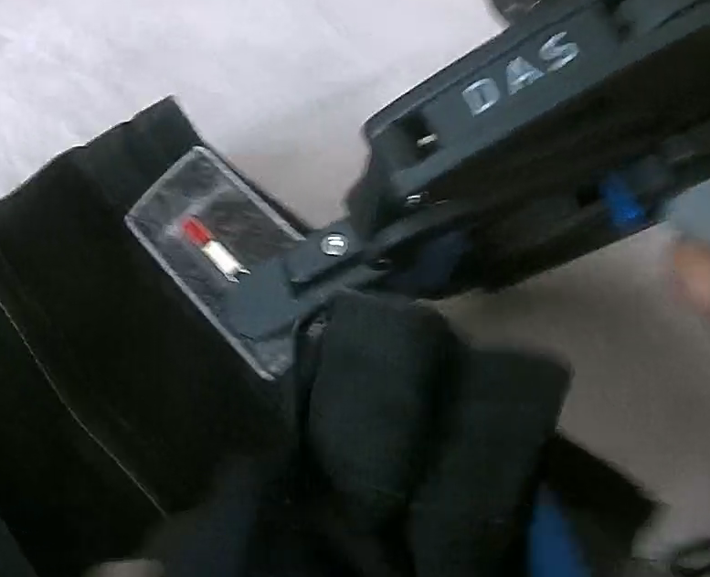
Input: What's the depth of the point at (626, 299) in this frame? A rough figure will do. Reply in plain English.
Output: About 23 centimetres from the camera.
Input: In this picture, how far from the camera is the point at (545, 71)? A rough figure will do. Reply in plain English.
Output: Its depth is about 9 centimetres.
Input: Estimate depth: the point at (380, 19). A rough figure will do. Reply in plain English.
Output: About 39 centimetres from the camera.
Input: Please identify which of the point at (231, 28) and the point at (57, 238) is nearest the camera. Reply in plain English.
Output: It's the point at (57, 238).
